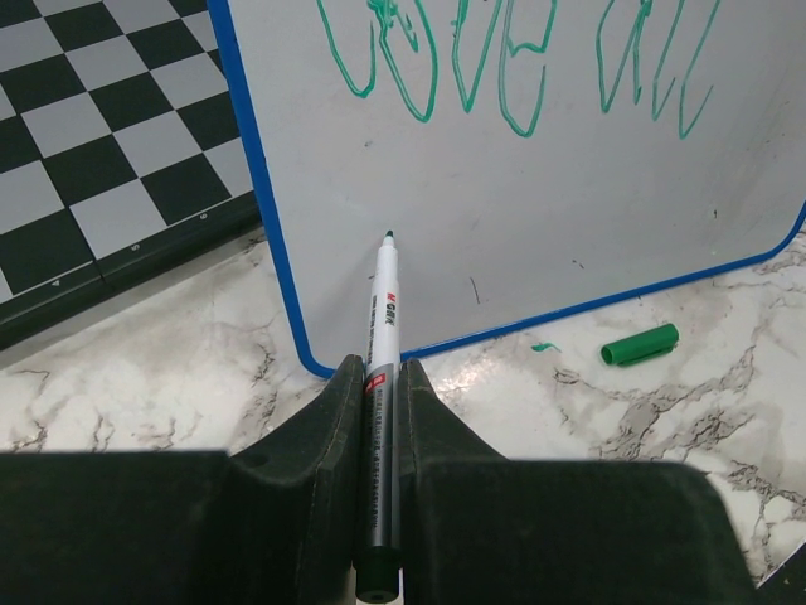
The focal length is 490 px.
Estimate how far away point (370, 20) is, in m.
0.168
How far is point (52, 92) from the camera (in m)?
0.274
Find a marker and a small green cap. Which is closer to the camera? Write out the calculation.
Marker: pixel (375, 557), depth: about 9.1 cm
Small green cap: pixel (652, 343), depth: about 25.9 cm
Compare the depths: 9.1 < 25.9
Closer to the camera: marker
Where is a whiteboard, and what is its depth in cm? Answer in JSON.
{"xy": [569, 156], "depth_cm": 21.9}
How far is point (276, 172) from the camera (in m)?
0.182
